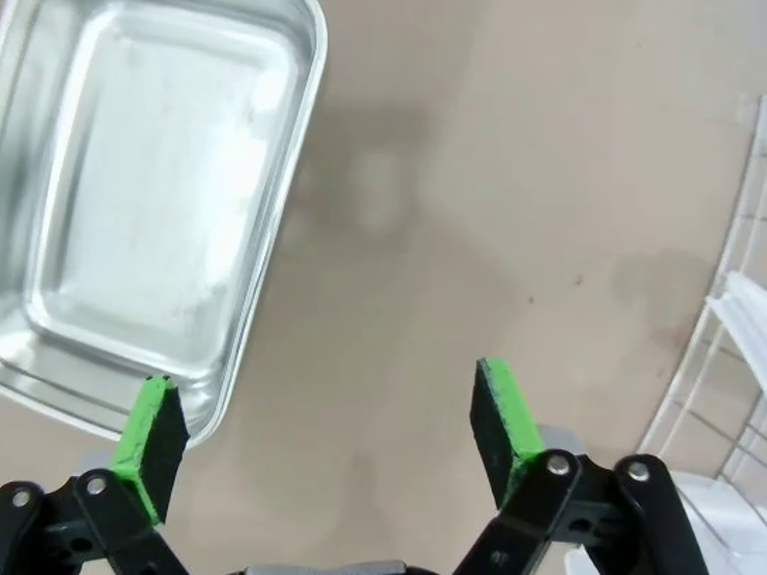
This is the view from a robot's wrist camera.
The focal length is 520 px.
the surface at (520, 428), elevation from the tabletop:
5 inches
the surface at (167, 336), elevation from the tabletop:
0 inches
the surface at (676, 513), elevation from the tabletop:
6 inches
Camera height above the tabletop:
9 inches
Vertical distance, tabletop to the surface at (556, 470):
6 inches
